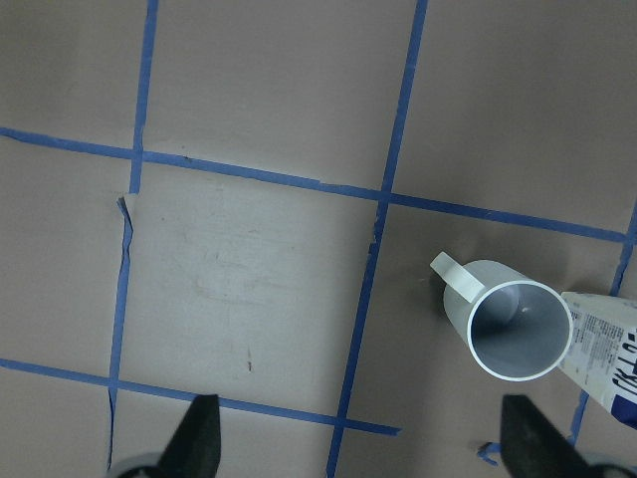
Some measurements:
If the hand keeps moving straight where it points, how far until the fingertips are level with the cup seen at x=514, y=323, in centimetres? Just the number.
28.6
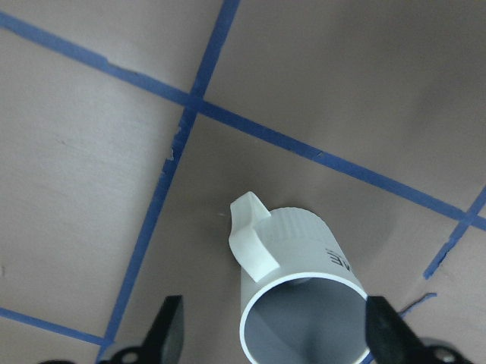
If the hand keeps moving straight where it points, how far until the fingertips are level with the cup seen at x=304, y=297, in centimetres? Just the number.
12.5
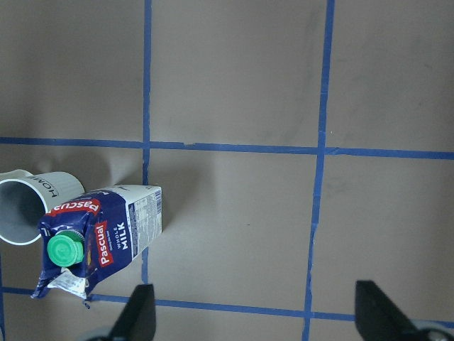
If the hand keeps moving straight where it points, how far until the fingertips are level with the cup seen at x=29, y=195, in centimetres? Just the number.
30.8
